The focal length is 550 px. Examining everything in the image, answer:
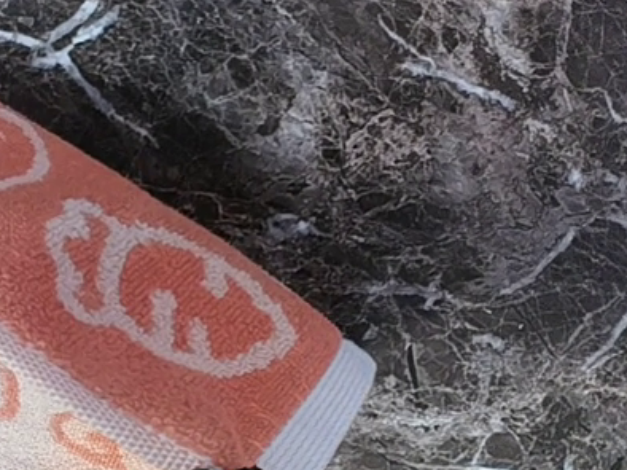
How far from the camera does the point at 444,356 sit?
19.4 cm

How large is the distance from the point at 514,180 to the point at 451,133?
3.2 centimetres

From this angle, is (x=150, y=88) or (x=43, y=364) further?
(x=150, y=88)

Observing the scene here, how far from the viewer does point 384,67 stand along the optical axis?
0.602 feet

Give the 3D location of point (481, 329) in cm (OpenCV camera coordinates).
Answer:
(6.3, 3.5, 19.7)

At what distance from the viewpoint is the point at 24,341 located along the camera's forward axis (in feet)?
0.331

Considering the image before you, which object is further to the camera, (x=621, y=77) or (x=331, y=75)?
(x=621, y=77)

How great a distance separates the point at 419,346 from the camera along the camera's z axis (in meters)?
0.192

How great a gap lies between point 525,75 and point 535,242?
63mm

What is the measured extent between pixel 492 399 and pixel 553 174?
89mm

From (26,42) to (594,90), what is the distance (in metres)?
0.219

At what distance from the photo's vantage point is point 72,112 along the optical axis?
163 millimetres

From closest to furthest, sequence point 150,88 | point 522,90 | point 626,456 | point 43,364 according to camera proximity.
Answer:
point 43,364, point 150,88, point 522,90, point 626,456

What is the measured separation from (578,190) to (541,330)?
0.057 m

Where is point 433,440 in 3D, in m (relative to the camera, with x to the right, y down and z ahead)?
(0.048, 0.078, 0.196)

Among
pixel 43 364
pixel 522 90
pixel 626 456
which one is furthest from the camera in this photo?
pixel 626 456

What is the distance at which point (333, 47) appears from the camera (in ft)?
0.589

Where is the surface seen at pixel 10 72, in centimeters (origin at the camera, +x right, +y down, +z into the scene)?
(-10.1, -5.5, 15.8)

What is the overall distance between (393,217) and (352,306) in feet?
0.110

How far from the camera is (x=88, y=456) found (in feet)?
0.478

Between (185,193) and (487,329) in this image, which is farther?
(487,329)

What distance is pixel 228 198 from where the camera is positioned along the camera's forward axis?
0.575ft

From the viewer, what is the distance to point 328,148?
181mm
